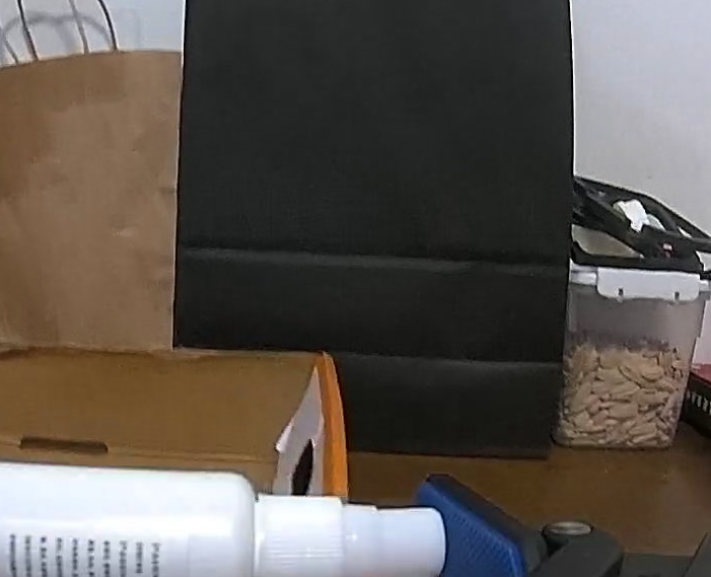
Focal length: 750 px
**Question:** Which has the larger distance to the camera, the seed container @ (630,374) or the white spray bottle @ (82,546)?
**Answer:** the seed container

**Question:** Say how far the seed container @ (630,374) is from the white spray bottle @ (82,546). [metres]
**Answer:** approx. 0.451 m

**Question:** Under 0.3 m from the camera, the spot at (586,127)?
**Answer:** no

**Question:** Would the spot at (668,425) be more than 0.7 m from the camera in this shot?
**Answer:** no

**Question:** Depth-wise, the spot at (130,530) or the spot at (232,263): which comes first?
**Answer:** the spot at (130,530)

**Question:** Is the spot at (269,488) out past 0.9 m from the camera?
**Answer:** no

